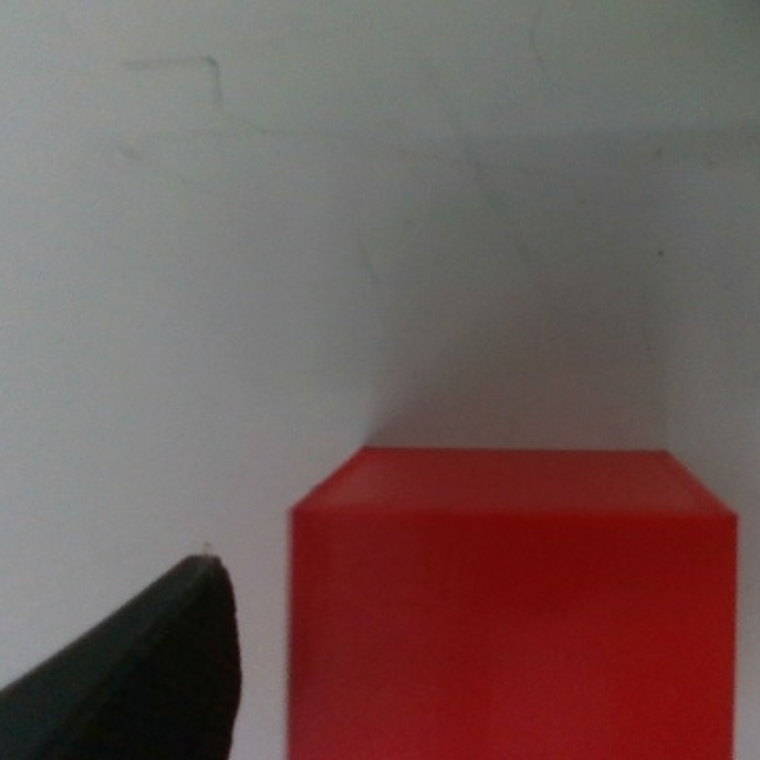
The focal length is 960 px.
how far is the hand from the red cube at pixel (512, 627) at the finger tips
0.5 inches.
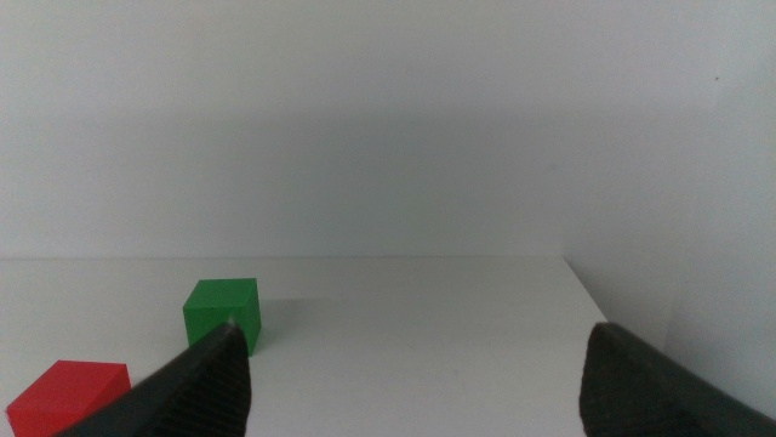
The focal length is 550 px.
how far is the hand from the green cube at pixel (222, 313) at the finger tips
14.3 inches.
